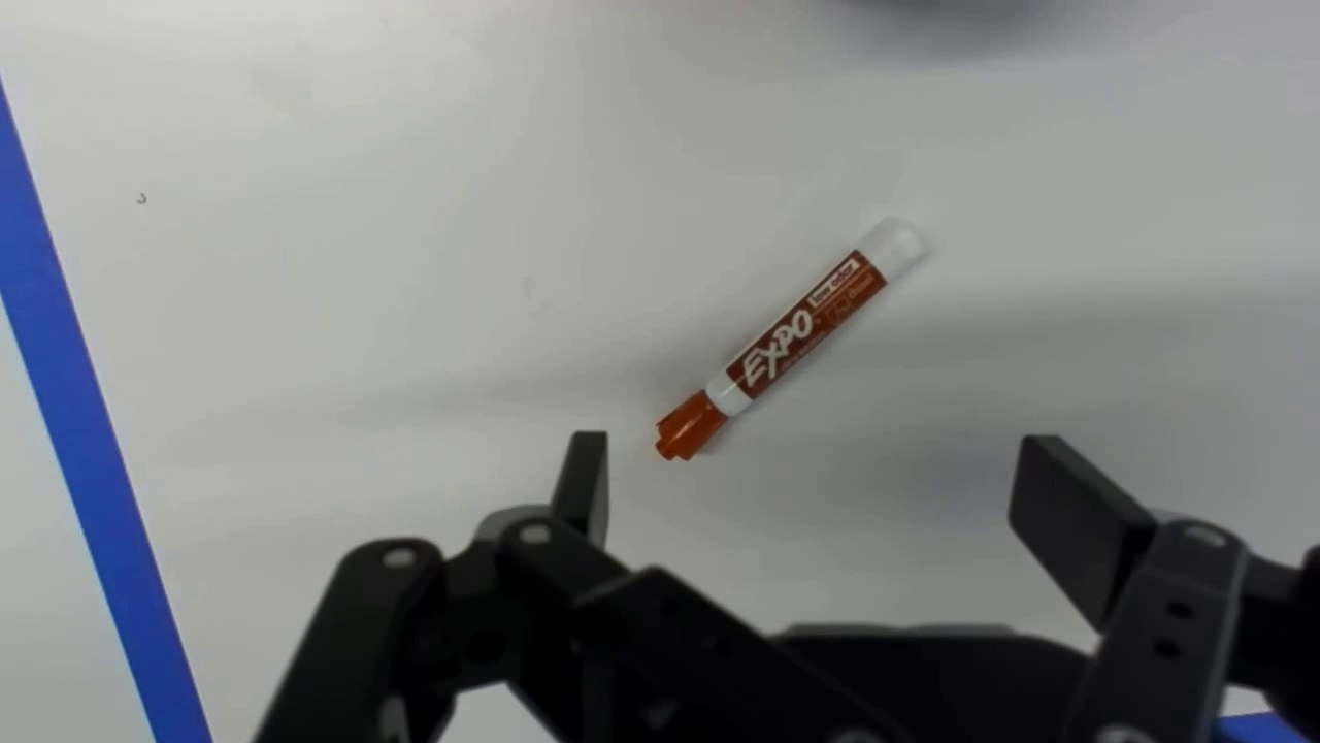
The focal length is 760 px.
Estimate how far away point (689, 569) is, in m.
0.318
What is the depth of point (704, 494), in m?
0.308
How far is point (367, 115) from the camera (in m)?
0.261
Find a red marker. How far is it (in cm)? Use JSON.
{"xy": [891, 249], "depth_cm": 27.5}
